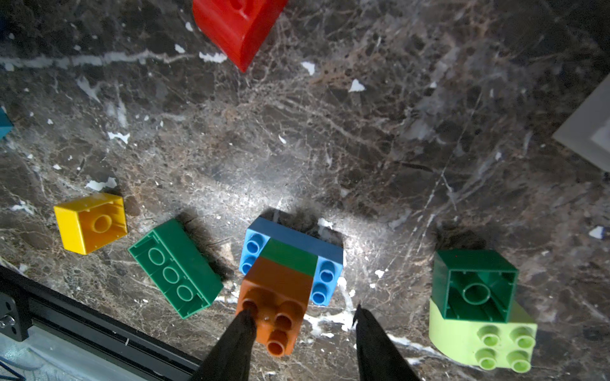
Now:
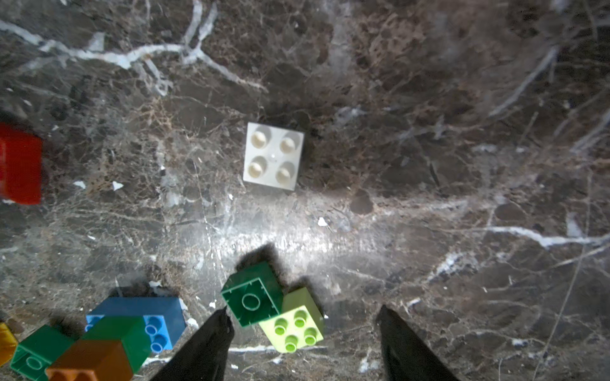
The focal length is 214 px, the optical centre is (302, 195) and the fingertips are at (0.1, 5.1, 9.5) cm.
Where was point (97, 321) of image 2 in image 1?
[262, 241]
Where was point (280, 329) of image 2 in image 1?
[491, 339]
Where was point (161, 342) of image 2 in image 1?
[324, 294]
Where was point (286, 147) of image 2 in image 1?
out of view
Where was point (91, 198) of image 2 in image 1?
[312, 91]
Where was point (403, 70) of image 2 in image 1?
out of view
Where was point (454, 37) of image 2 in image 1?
out of view
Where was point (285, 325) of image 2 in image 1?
[499, 337]
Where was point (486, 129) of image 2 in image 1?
out of view
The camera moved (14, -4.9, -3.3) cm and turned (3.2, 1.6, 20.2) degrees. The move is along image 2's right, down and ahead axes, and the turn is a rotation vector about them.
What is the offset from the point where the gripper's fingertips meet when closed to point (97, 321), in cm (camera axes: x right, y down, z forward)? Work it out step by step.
In image 1: (262, 241)
Lens distortion: small
With the camera's turn undone = (262, 241) rotated by (-3.2, -1.6, -20.2) degrees = (276, 266)
Parallax in x = 276 − 97 = 179 px
Pixels from centre = 276 − 302 = -26 px
Depth = (focal length × move right − pixels from centre × move ahead) / parallax = (214 × 14 − (-26) × (-3.3)) / 179 = (2996 − 85.8) / 179 = 2910.2 / 179 = 16.3 cm
Right of the camera ≈ -15.7 cm
Down from the camera ≈ 8.9 cm
Offset = (right, down, depth) − fingertips = (-15.7, 8.9, 16.3) − (0.1, 5.1, 9.5) = (-15.8, 3.8, 6.8) cm
Between the fingers? no
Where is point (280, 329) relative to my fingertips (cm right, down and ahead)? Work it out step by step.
In image 1: (491, 339)
Lens distortion: small
With the camera's turn undone = (491, 339) rotated by (-3.2, -1.6, -20.2) degrees = (526, 278)
Parallax in x = 526 − 280 = 246 px
Pixels from centre = 526 − 302 = 224 px
Depth = (focal length × move right − pixels from centre × move ahead) / parallax = (214 × 14 − 224 × (-3.3)) / 246 = (2996 − (-739.2)) / 246 = 3735.2 / 246 = 15.2 cm
Right of the camera ≈ -1.5 cm
Down from the camera ≈ 8.9 cm
Offset = (right, down, depth) − fingertips = (-1.5, 8.9, 15.2) − (0.1, 5.1, 9.5) = (-1.6, 3.8, 5.7) cm
Between the fingers? no
